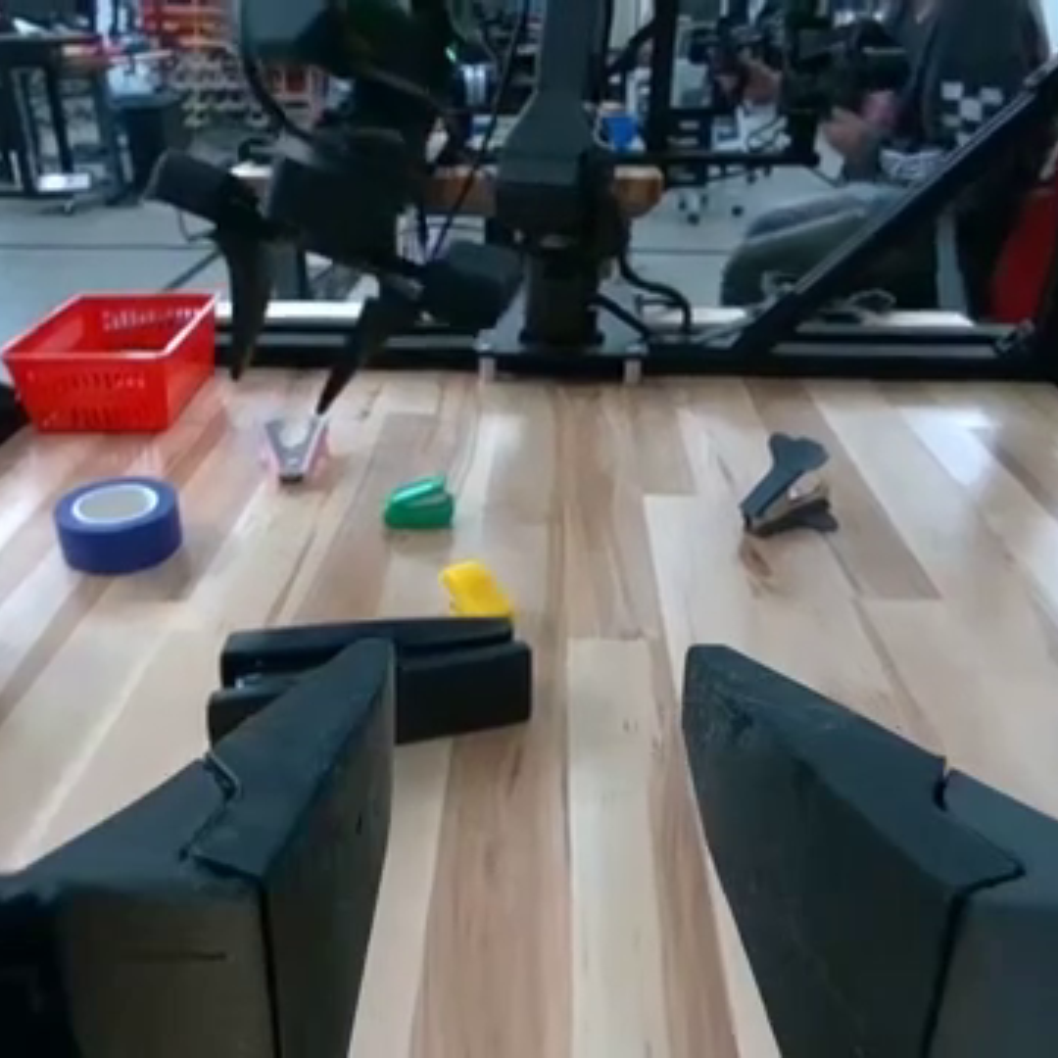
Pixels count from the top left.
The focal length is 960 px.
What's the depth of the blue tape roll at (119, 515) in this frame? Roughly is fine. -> 48 centimeters
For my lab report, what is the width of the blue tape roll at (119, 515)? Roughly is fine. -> 6 centimeters
